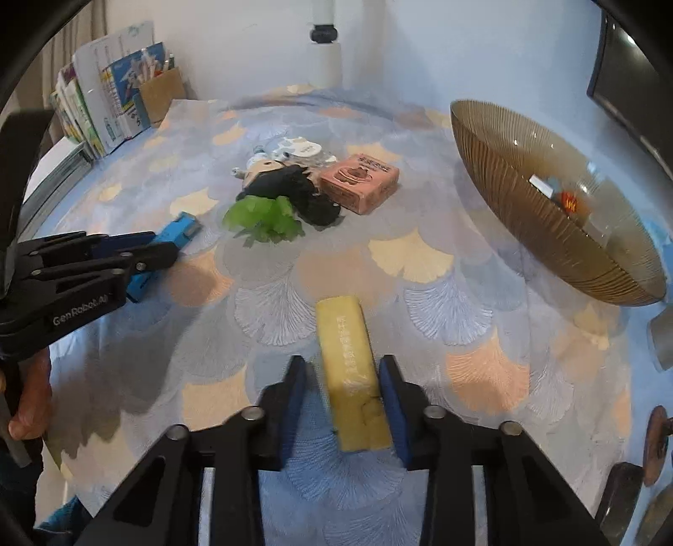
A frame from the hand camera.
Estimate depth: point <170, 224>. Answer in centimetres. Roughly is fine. 17 centimetres
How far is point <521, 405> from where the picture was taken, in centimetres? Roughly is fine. 11 centimetres
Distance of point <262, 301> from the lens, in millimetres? 148 millimetres
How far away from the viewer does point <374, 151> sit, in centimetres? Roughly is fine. 25 centimetres
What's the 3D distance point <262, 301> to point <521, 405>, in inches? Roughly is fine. 7 inches
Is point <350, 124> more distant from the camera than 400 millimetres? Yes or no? No
